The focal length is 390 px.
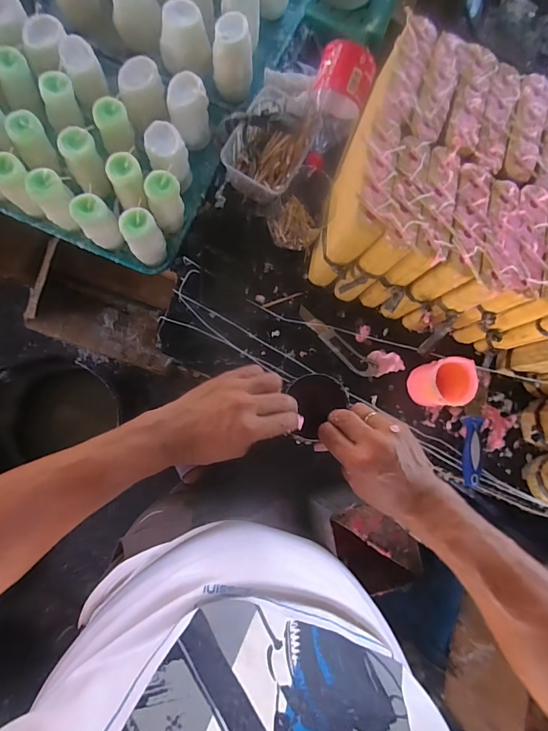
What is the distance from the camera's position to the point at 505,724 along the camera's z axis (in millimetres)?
661

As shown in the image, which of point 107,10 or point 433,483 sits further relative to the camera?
point 107,10

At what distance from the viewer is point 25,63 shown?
0.62 meters

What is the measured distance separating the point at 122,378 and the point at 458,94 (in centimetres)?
124.4

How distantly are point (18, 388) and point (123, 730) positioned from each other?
3.873 ft

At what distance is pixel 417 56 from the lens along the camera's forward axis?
54.7 cm

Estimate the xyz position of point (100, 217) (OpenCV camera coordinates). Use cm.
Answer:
(-26.8, -22.7, 60.8)

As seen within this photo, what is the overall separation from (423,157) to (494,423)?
472 millimetres

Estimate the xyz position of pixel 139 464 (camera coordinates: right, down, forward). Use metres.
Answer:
(-0.127, 0.093, 0.362)

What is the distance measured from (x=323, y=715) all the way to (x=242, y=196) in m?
0.70

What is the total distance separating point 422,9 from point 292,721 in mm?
2420

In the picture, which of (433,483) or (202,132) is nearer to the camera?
(433,483)

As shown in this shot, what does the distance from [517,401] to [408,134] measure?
0.52m

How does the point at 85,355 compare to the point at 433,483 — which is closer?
the point at 433,483

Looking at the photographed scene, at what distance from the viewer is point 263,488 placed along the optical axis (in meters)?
1.35

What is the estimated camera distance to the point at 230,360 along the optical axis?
0.66 m

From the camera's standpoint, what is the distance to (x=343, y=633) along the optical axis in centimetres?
28.0

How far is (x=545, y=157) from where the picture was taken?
1.862ft

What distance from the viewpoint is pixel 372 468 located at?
1.243 feet

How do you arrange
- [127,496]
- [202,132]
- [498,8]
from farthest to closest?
[498,8] > [127,496] > [202,132]

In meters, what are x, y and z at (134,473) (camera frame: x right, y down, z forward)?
(-0.131, 0.102, 0.362)

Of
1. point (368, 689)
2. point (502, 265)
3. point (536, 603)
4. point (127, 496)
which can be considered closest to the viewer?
point (368, 689)

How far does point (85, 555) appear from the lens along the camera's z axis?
1146 millimetres
